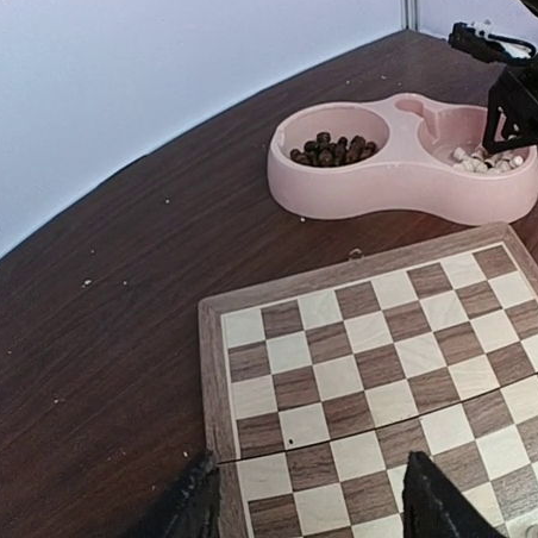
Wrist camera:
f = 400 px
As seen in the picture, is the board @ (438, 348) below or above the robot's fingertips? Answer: above
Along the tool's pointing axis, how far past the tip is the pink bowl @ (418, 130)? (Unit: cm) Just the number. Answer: 36.1
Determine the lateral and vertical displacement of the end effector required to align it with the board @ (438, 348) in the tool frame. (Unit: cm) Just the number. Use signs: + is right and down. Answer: 9.1, 8.2
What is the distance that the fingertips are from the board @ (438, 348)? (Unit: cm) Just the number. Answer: 20.5
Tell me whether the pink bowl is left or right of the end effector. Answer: right
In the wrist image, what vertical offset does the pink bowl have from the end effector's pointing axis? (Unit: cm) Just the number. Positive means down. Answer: -5.2
